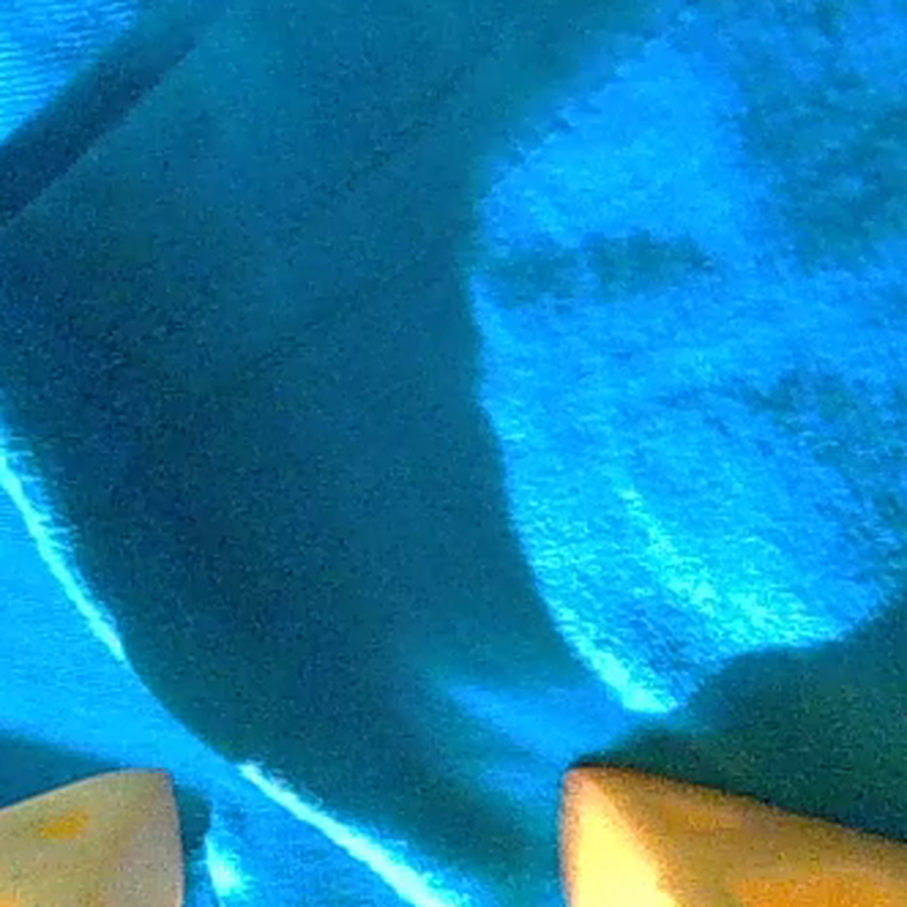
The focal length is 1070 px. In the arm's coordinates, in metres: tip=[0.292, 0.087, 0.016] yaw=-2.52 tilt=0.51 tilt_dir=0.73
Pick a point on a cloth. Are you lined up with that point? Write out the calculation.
Cloth: pixel (539, 263)
Going straight down, the gripper lands at: (394, 799)
Offset right in the image ≈ 0.009 m
Offset up in the image ≈ 0.051 m
Image right, in the arm's axes = (cos(yaw), sin(yaw)) = (cos(-2.52), sin(-2.52)) = (-0.813, -0.582)
Image up, in the arm's axes = (-sin(yaw), cos(yaw)) = (0.582, -0.813)
Move = offset right × image right + offset up × image up = 0.009 × (-0.813, -0.582) + 0.051 × (0.582, -0.813) = (0.022, -0.047) m
Target = tip + move = (0.292, 0.087) + (0.022, -0.047) = (0.314, 0.040) m
Length of the move = √(0.022² + (-0.047)²) = 0.052 m
Lined up (within 0.02 m)? 0.052 ≥ 0.02, so no
